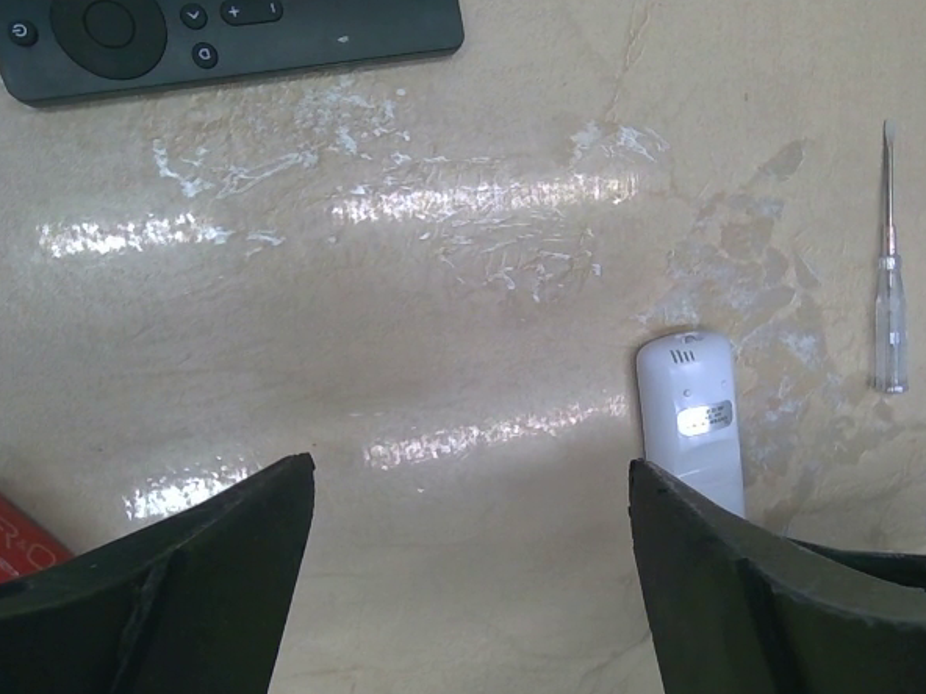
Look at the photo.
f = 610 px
Prompt: To widen the gap between the black remote located at [66, 44] and the white remote located at [685, 368] by nudging only the white remote located at [685, 368], which side of the white remote located at [685, 368] do you touch, right or left, in the camera's view?
Response: left

Prompt: Relative to the black remote located at [66, 44], does the gripper go away from or toward it when sliding slightly left in the camera's view?
Response: toward

